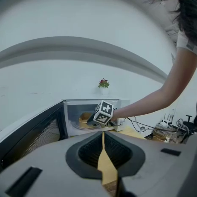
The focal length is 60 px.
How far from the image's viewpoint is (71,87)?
2.056ft

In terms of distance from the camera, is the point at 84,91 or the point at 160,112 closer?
the point at 84,91

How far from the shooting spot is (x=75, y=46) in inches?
21.51

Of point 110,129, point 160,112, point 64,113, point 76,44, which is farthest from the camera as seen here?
point 160,112

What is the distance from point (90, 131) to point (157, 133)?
167.9 centimetres

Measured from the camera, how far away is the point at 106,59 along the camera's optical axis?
66.9cm

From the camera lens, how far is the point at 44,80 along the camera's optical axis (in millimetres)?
543

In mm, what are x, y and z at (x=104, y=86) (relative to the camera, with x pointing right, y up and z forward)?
(56, 115, 616)

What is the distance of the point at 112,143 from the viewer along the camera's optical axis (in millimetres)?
76

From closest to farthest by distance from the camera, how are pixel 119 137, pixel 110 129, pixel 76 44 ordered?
pixel 119 137
pixel 110 129
pixel 76 44

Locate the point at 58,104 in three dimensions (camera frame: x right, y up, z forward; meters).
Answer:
(-0.174, -0.025, 0.261)

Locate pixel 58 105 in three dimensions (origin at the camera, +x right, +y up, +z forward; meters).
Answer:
(-0.173, -0.032, 0.255)

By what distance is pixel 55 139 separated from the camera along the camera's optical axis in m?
0.222

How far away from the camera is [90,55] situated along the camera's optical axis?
616mm

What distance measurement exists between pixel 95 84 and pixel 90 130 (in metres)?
0.458

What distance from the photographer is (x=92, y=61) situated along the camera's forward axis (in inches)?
24.99

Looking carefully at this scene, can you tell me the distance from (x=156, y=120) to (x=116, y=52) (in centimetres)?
175.9

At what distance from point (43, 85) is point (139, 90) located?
4.065ft

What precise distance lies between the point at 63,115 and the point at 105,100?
0.256m

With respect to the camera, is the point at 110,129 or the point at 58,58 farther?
the point at 58,58

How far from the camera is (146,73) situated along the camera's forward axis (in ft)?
2.837

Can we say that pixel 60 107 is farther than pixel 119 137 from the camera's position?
Yes

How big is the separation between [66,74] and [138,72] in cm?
94.5
